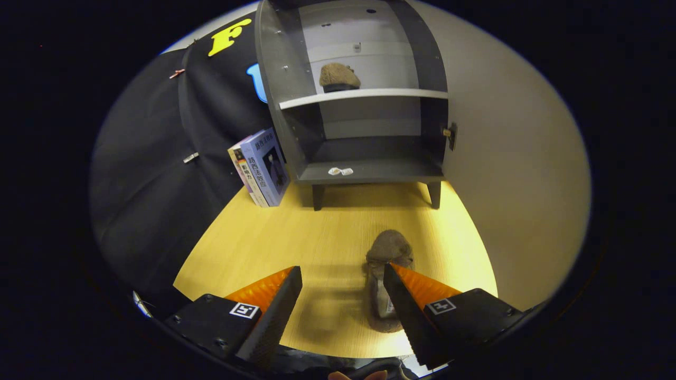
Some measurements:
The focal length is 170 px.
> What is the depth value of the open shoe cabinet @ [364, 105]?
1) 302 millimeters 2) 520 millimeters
2)
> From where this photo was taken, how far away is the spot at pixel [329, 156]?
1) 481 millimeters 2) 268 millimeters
1)
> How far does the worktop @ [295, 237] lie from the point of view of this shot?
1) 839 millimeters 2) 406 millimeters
2)
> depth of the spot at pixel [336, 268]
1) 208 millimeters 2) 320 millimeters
2)
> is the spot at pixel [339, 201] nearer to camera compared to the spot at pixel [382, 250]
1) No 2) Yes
1)
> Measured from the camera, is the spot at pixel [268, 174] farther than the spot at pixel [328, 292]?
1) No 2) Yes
2)
